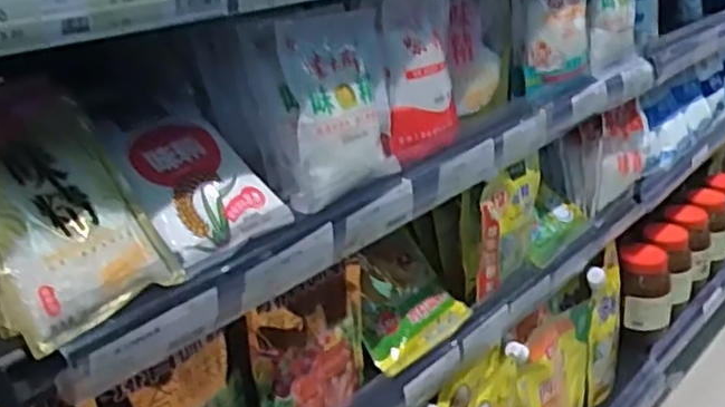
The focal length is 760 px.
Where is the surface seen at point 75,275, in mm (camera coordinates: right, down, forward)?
(-199, 50, 537)

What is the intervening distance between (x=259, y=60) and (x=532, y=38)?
39.2 centimetres

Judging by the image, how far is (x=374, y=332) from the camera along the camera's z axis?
30.01 inches

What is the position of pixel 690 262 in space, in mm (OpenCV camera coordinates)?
(573, 103, 1299)

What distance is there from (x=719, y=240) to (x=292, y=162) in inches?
43.97

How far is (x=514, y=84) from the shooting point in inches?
33.21

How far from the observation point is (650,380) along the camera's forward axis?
3.983ft

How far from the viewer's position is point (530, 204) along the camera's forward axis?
0.864m

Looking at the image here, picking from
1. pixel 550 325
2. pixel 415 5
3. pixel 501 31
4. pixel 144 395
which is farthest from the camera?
pixel 550 325

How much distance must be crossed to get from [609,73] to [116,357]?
720 millimetres

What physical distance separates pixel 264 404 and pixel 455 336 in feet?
0.872

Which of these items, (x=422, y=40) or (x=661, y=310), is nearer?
(x=422, y=40)

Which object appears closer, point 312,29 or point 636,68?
point 312,29

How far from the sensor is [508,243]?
0.847 m

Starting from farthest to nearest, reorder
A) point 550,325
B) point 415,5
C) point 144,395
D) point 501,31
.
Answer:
point 550,325
point 501,31
point 415,5
point 144,395

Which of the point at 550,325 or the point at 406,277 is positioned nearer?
the point at 406,277

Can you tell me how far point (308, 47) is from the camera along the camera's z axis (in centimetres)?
56.7

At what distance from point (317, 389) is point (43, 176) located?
0.286 meters

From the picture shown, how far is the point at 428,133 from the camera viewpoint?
694 mm

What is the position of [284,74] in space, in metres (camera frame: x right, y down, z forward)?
(-0.057, -0.095, 0.560)

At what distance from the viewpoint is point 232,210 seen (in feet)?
1.897

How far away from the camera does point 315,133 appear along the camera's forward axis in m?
0.581

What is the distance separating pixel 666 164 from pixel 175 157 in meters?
0.943
